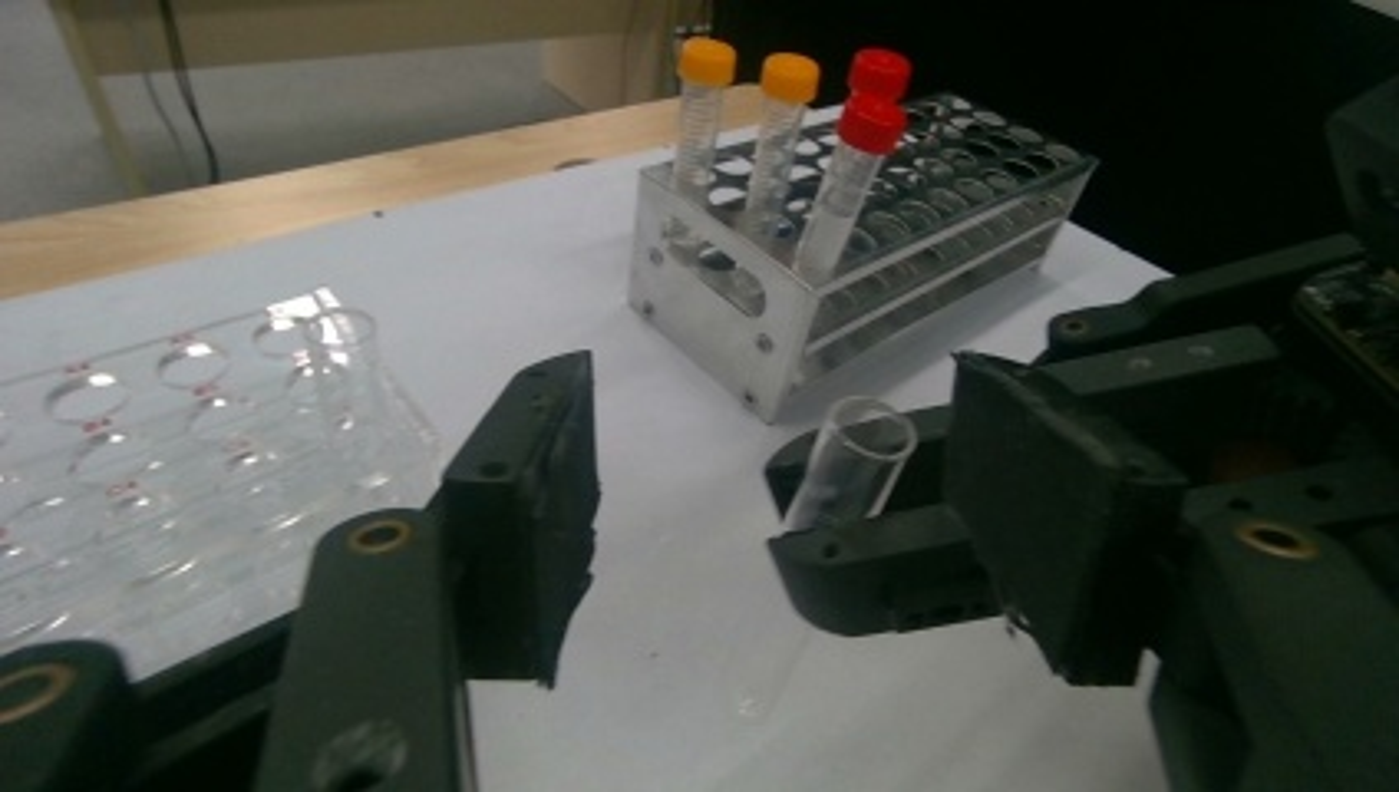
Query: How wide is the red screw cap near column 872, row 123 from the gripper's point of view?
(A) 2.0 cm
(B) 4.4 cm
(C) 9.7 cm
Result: (A)
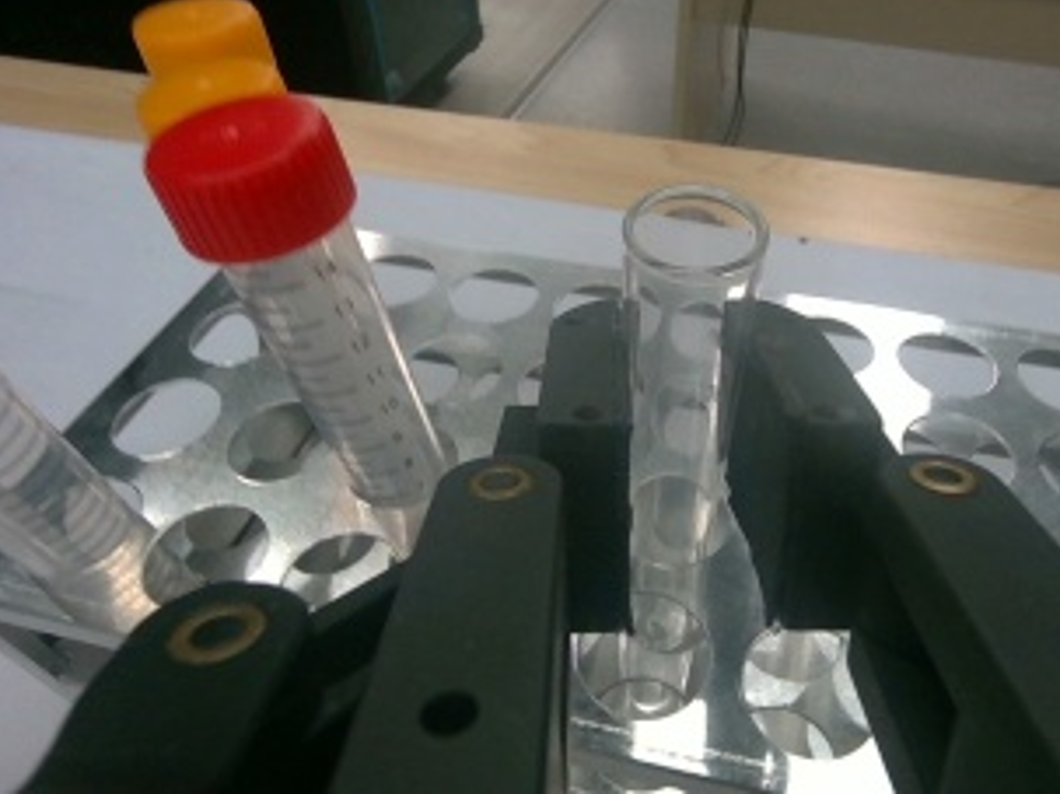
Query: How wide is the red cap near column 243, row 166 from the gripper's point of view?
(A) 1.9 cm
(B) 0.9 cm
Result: (A)
